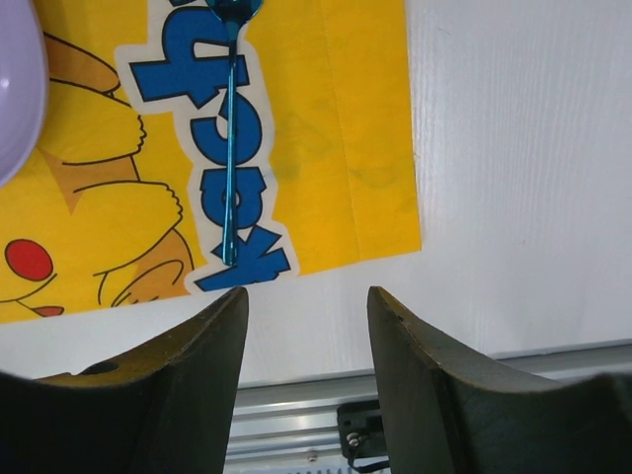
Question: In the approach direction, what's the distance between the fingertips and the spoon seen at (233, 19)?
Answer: 0.151 metres

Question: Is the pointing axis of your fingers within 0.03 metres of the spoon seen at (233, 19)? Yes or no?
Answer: no

